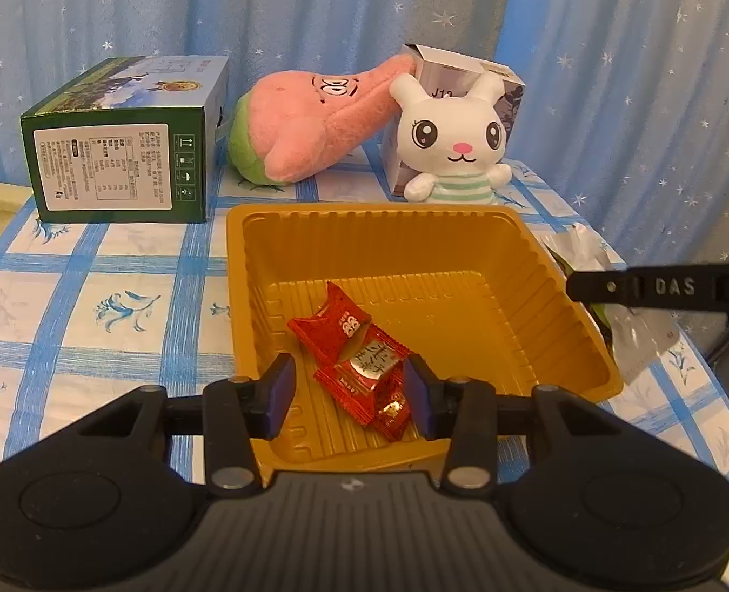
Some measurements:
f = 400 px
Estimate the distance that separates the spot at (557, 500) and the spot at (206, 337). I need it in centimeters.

28.3

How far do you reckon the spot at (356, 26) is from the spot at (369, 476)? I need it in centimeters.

70.8

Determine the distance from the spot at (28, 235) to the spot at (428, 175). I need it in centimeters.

44.0

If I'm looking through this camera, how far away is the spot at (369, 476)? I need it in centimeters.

6.3

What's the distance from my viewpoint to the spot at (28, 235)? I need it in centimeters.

31.4

